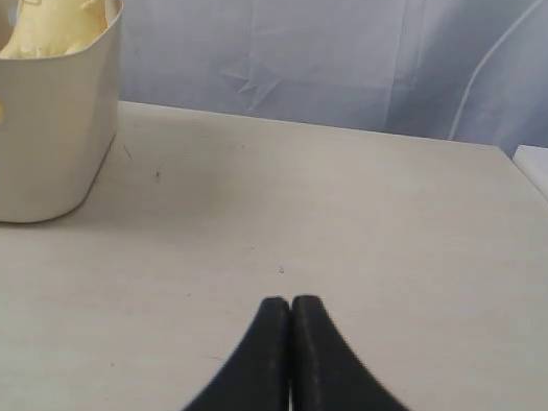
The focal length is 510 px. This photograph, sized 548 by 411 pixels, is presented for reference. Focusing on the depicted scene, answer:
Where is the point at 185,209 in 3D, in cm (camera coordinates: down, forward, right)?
(0.3, 49.0, -8.4)

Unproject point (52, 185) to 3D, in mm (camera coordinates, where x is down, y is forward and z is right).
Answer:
(-17, 425, -179)

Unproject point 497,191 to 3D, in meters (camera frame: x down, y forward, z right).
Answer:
(-0.017, 0.607, 0.266)

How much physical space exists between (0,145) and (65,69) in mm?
75

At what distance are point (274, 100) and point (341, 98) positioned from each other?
0.11 meters

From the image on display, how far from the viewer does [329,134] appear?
68.5cm

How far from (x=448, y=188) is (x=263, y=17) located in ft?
1.21

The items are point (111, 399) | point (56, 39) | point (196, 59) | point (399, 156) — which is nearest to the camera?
point (111, 399)

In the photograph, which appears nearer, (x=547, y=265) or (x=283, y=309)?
(x=283, y=309)

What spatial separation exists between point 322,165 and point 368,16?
281 millimetres

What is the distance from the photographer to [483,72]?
2.585 ft

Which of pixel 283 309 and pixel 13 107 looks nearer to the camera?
pixel 283 309

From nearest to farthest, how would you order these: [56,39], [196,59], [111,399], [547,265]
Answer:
[111,399] → [56,39] → [547,265] → [196,59]

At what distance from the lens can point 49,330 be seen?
350 mm

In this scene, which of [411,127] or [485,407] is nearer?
[485,407]

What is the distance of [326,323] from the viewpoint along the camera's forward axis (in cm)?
9.9

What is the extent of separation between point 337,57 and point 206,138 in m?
0.28

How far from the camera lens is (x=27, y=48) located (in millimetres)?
444

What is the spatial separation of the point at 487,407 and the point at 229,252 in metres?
0.23

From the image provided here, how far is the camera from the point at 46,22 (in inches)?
17.86

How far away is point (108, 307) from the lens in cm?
37.4

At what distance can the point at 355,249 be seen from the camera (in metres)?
0.47

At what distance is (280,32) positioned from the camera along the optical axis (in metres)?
0.76
